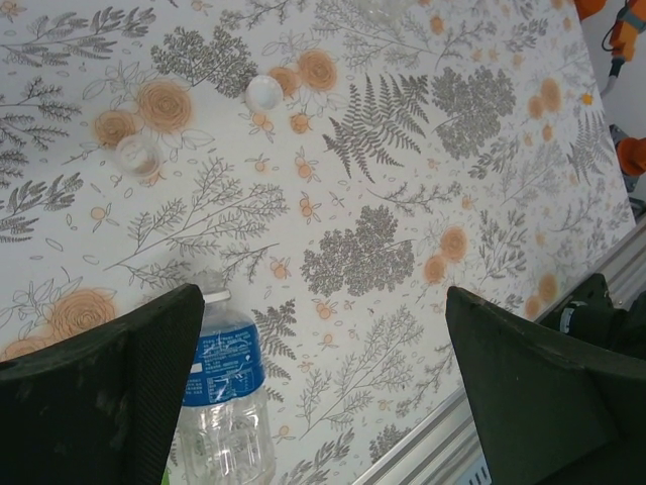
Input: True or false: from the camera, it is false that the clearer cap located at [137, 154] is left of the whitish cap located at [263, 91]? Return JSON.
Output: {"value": "false"}
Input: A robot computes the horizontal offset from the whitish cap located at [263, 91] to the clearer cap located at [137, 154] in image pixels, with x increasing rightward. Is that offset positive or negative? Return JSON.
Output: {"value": "negative"}
